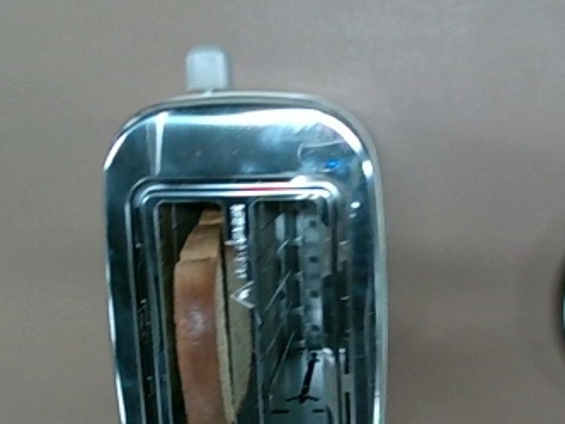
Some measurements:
In the comparison between pixel (x=324, y=62) and pixel (x=188, y=397), the closer to the camera is pixel (x=188, y=397).
Between pixel (x=320, y=240) and pixel (x=507, y=128), the one that lies farther from the camera is pixel (x=507, y=128).
Between pixel (x=477, y=51) and pixel (x=368, y=412), the nearer to the camera turns out to be pixel (x=368, y=412).
Relative to the camera, pixel (x=477, y=89) sits at a depth of 51 centimeters.
